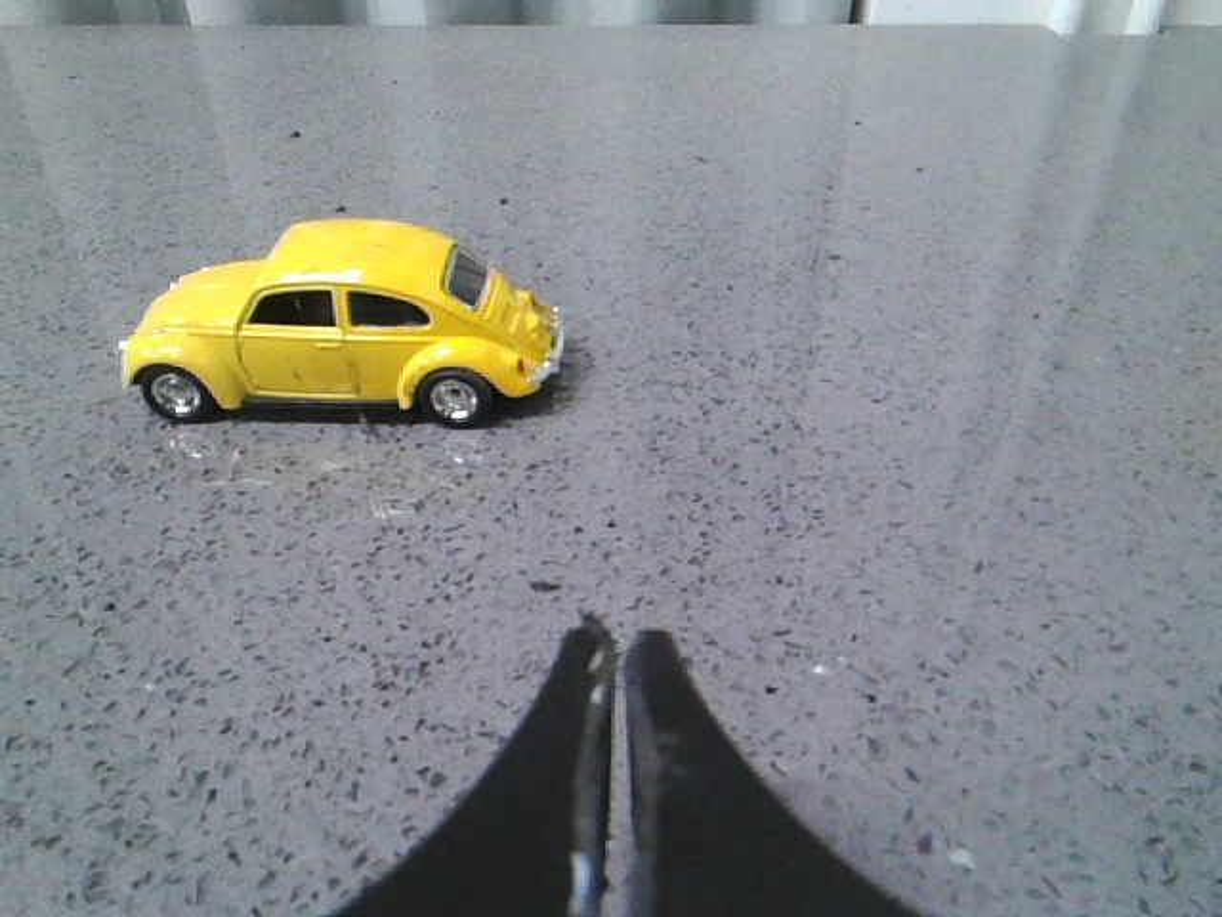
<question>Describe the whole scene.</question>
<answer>A small yellow toy car with a rounded roof sits on the left side of a shiny grey speckled surface, with its front pointing left. The dark tips of a gripper reach in from the bottom of the view, close together. Pale, vertically ridged material runs along the far edge, and its reflections show on the surface.</answer>
<question>What is the depth value of the whole beetle at (344, 344) (cm)? No need to be exact. Reply in plain English.</question>
<answer>It's 23 cm away.</answer>
<question>Could you tell me whether the whole beetle at (344, 344) would fit into a gap 2.4 cm wide? Return a boolean.</question>
<answer>False</answer>
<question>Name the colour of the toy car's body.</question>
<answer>Yellow</answer>
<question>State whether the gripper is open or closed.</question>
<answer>Closed, or very nearly so</answer>
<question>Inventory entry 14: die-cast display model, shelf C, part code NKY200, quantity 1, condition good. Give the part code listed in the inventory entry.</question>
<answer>NKY200</answer>
<question>What does the whole beetle at (344, 344) measure lengthwise (cm)? No need to be exact. Reply in plain English.</question>
<answer>close to 11 cm</answer>
